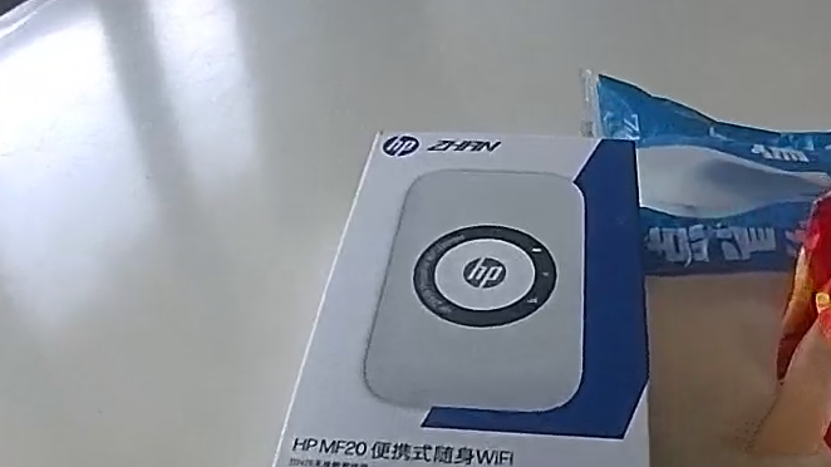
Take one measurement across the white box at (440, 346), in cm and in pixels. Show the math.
Physical span ~ 7.3 cm
Endpoints: (310, 340), (646, 357)
Span in pixels = sqrt((646 - 310)**2 + (357 - 340)**2) = 336 px
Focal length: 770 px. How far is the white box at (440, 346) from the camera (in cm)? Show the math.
Depth = focal length * physical span / span in pixels = 770 * 7.3 / 336 = 16.7 cm
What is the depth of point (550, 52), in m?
0.332
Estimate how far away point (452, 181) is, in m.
0.202
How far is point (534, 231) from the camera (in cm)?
18.9
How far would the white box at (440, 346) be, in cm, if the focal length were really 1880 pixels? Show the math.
Depth = focal length * physical span / span in pixels = 1880 * 7.3 / 336 = 40.8 cm
